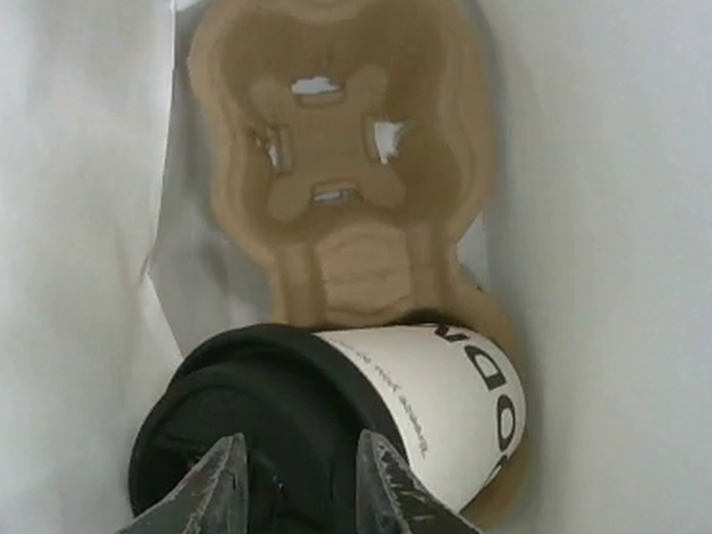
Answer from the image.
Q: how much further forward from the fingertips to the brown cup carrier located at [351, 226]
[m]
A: 0.132 m forward.
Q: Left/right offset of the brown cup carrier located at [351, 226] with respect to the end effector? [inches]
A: 0.7 in to the right.
